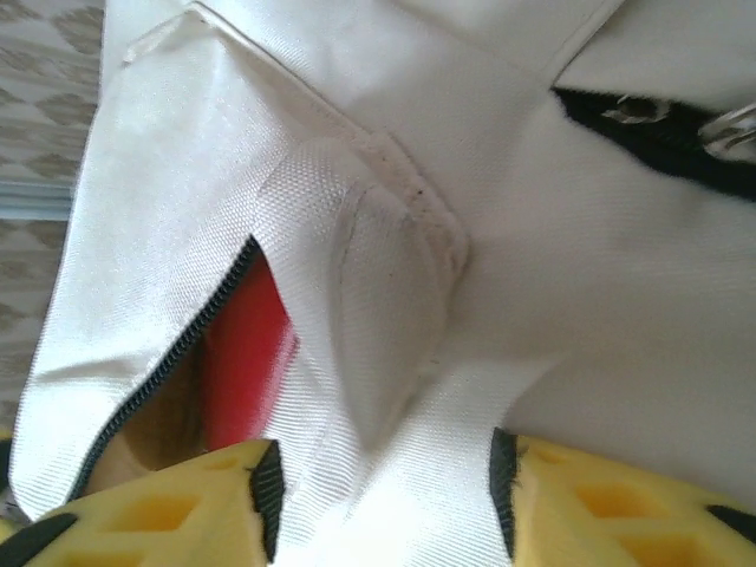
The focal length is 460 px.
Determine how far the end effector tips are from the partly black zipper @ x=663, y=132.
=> It's 0.078 metres.
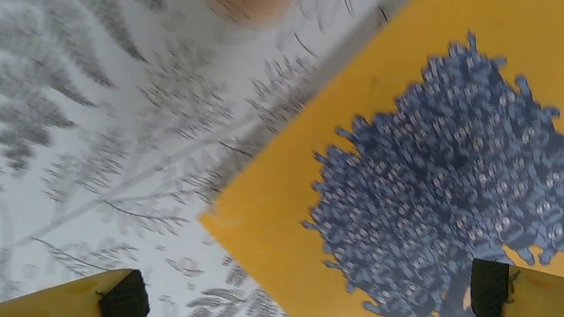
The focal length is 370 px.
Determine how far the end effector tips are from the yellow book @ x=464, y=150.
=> It's 0.066 metres.
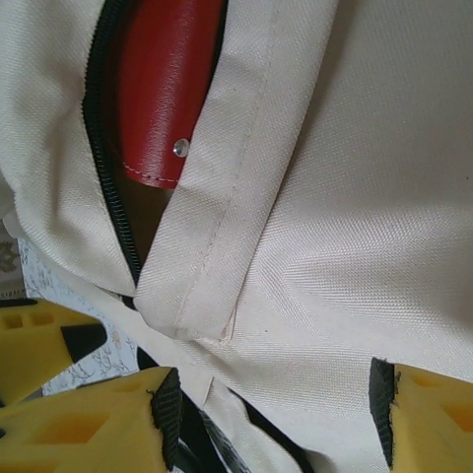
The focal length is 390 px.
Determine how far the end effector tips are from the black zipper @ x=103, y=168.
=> It's 0.111 metres.
